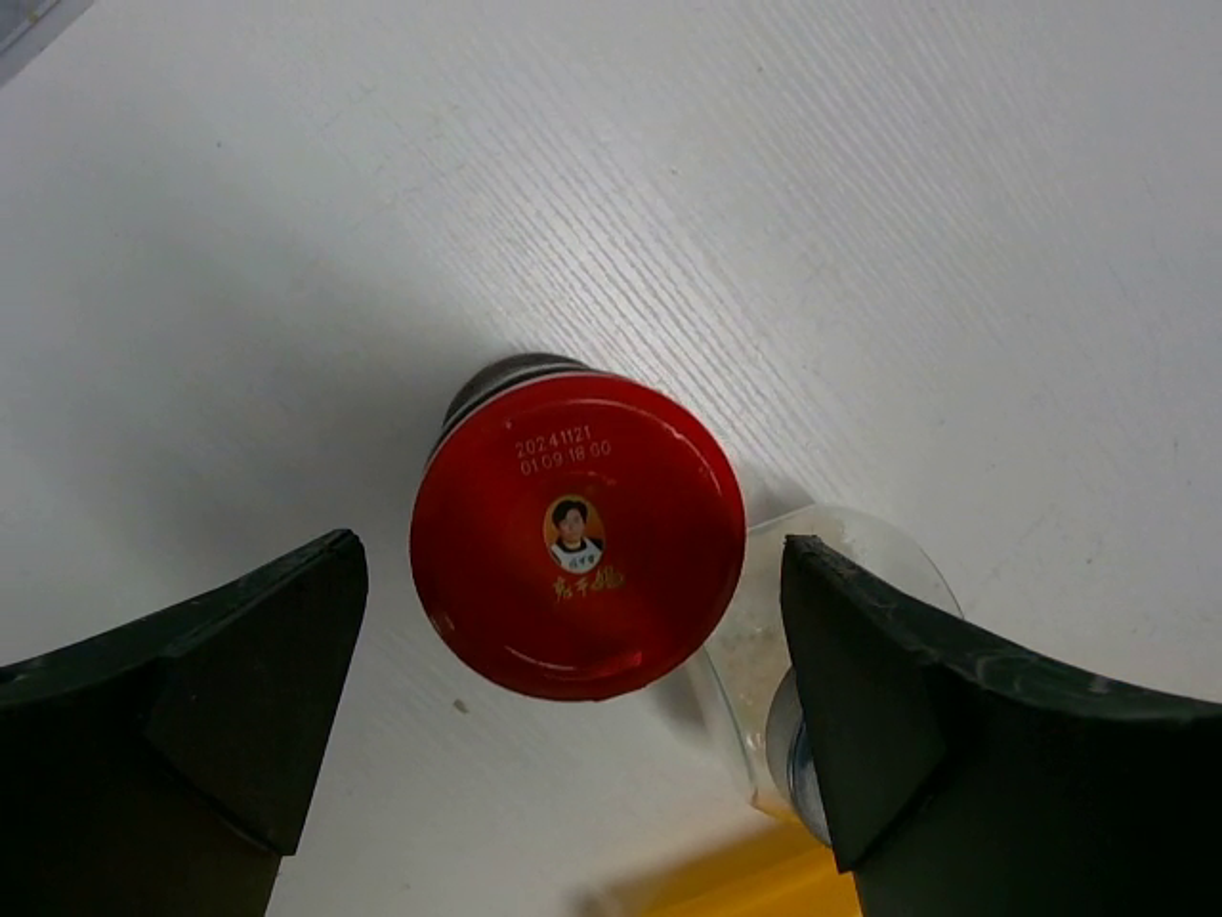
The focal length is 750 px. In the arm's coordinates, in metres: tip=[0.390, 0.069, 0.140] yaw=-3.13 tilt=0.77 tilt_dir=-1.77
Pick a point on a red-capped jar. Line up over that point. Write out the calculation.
Red-capped jar: at (579, 526)
Going straight down, the gripper lands at: (569, 549)
Error right in the picture ≈ 0.001 m
Error up in the picture ≈ 0.006 m
Picture right, in the arm's axes = (cos(yaw), sin(yaw)) = (cos(-3.13), sin(-3.13)) = (-1.000, -0.012)
Picture up, in the arm's axes = (-sin(yaw), cos(yaw)) = (0.012, -1.000)
Move = error right × picture right + error up × picture up = 0.001 × (-1.000, -0.012) + 0.006 × (0.012, -1.000) = (-0.001, -0.006) m
Target = tip + move = (0.390, 0.069) + (-0.001, -0.006) = (0.389, 0.063) m
Distance to move = √((-0.001)² + (-0.006)²) = 0.006 m
Lined up already (within 0.02 m)? 0.006 < 0.02, so yes
